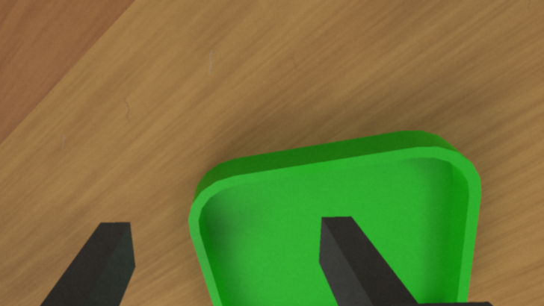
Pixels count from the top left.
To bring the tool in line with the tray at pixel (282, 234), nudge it right.
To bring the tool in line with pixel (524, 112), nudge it right.
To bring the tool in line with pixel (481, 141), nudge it right.
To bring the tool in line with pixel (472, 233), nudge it right.
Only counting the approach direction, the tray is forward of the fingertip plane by 0.05 m.
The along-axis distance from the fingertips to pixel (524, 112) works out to 0.03 m.
